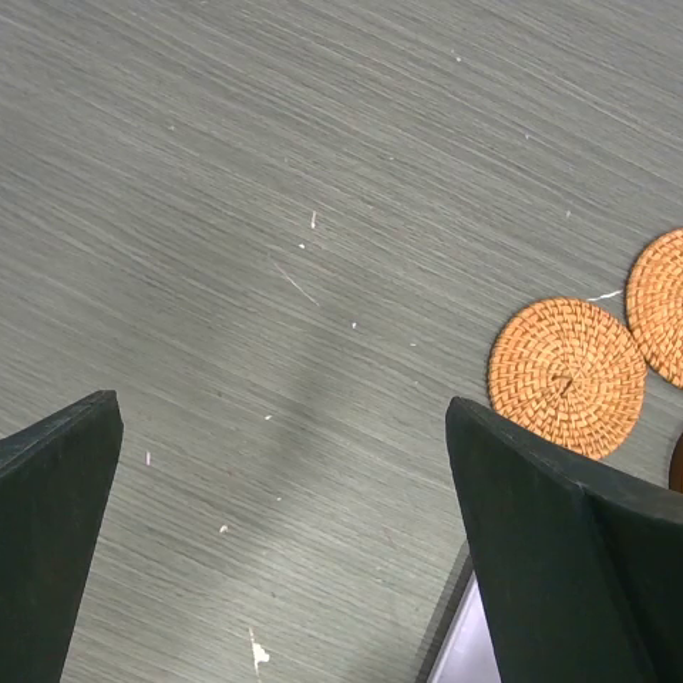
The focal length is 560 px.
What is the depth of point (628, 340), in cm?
33.6
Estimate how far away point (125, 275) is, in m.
0.32
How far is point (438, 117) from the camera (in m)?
0.35
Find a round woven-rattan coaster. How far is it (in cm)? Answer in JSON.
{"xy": [567, 363], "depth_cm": 32.9}
